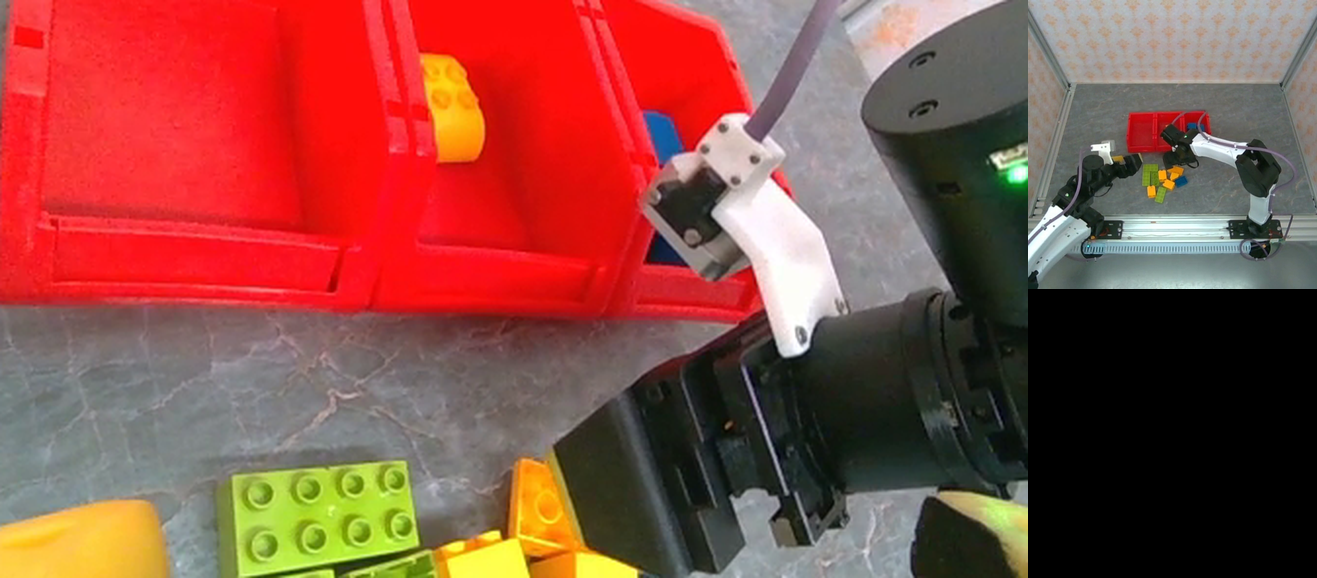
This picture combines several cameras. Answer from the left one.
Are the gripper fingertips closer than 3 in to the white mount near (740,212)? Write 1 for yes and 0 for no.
0
